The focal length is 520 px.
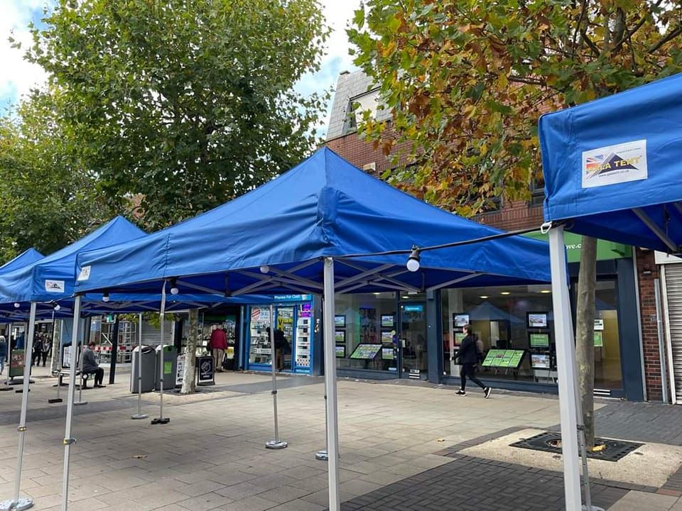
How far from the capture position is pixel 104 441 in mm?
7996

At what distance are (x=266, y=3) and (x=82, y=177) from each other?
9.15 meters

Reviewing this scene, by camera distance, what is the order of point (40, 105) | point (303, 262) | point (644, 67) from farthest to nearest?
point (40, 105)
point (644, 67)
point (303, 262)

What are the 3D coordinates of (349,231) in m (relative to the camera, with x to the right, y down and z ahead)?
(0.06, -0.17, 3.69)

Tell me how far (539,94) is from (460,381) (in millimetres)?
8001

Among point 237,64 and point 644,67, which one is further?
point 237,64

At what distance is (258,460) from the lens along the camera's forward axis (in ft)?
21.9

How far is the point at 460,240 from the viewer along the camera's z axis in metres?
4.30

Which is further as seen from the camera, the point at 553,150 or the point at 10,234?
the point at 10,234

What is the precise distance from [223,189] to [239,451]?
23.5 feet

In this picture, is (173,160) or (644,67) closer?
(644,67)

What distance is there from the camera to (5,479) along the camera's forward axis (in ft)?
19.7

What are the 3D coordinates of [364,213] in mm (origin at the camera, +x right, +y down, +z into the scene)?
(177, -314, 3838)

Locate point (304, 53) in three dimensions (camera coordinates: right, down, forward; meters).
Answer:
(-0.96, -5.29, 13.52)

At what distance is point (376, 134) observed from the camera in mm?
9070

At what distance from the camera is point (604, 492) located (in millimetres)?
5148

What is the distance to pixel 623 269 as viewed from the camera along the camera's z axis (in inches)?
444

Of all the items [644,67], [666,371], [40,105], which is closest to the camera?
[644,67]

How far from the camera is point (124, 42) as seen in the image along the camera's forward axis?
1125 cm

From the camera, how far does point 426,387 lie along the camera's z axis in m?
13.7

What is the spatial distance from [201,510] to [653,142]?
15.4 feet

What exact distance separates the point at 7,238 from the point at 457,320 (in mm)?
14139

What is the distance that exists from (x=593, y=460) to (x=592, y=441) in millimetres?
425
